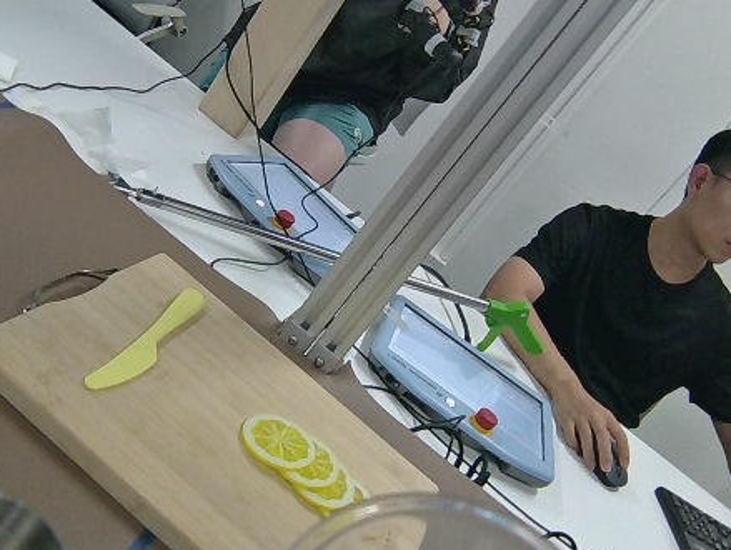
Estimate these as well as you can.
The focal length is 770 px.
From where the camera is, is pixel x=320, y=485 the more distant one compared to pixel x=578, y=432?
Answer:
No
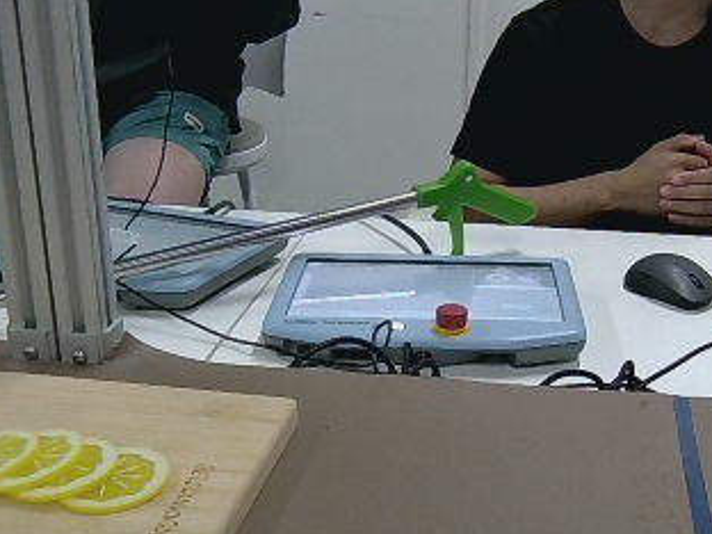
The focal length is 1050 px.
From where the camera is, is pixel x=277, y=249 the more distant one compared to pixel x=94, y=126?
Answer:
Yes
